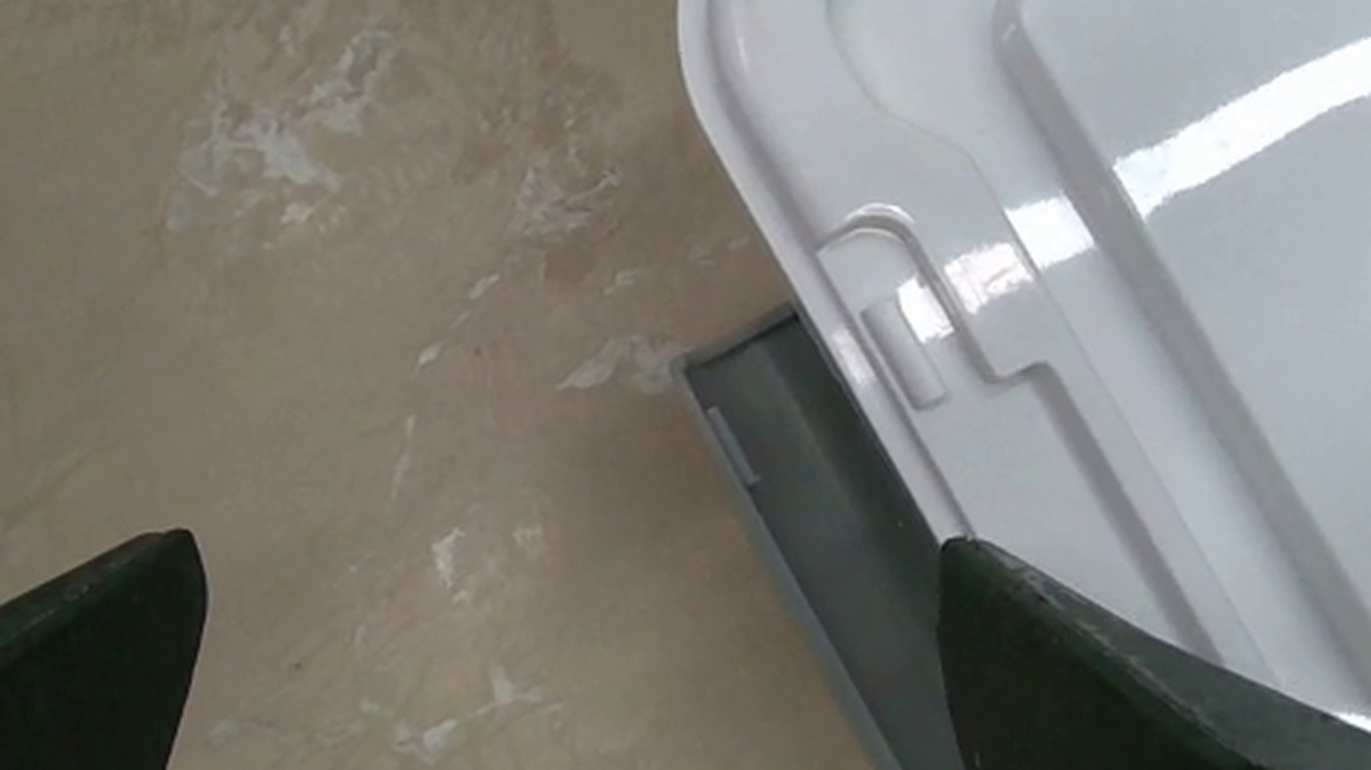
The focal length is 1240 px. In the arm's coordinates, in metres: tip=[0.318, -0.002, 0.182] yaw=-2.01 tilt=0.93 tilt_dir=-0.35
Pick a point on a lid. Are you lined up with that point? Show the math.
Lid: pixel (1255, 12)
Spot straight below the gripper: (672, 505)
Error right in the picture ≈ 0.088 m
Error up in the picture ≈ 0.070 m
Picture right, in the arm's axes = (cos(yaw), sin(yaw)) = (cos(-2.01), sin(-2.01)) = (-0.425, -0.905)
Picture up, in the arm's axes = (-sin(yaw), cos(yaw)) = (0.905, -0.425)
Move = error right × picture right + error up × picture up = 0.088 × (-0.425, -0.905) + 0.070 × (0.905, -0.425) = (0.026, -0.109) m
New position = tip + move = (0.318, -0.002) + (0.026, -0.109) = (0.344, -0.111) m
Length of the move = √(0.026² + (-0.109)²) = 0.112 m
Lined up (within 0.02 m)? 0.112 ≥ 0.02, so no
